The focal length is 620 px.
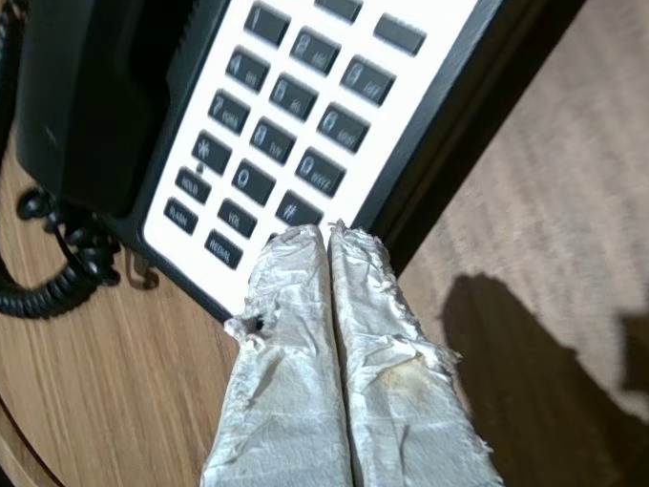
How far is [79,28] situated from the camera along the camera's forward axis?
0.18m

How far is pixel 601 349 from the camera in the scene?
190mm

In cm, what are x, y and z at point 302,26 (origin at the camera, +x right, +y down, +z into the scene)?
(-0.7, -6.5, 18.8)

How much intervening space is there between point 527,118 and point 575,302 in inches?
2.34

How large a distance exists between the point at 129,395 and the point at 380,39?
18.9cm

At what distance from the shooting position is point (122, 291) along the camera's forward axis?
0.895 feet

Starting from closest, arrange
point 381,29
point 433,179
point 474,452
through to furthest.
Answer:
point 474,452 → point 381,29 → point 433,179

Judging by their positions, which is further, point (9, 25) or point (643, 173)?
point (9, 25)

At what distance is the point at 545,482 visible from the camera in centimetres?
19.6

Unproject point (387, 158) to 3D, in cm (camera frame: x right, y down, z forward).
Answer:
(1.7, -2.4, 18.0)

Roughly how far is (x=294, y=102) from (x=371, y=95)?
2.6cm

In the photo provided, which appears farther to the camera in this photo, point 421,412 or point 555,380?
point 555,380

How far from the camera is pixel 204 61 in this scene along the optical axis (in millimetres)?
204

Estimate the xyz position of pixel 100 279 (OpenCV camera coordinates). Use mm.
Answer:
(-91, 15, 242)

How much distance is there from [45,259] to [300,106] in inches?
6.97

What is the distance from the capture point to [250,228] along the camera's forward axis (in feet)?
0.67

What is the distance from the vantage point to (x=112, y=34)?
0.616 ft

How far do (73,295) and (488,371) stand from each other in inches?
7.24

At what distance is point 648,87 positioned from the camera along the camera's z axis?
0.18m

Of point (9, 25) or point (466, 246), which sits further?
point (9, 25)

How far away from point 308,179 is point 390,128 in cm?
3.0

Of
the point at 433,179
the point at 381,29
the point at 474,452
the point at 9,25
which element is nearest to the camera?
the point at 474,452

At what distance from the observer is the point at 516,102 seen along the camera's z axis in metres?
0.20
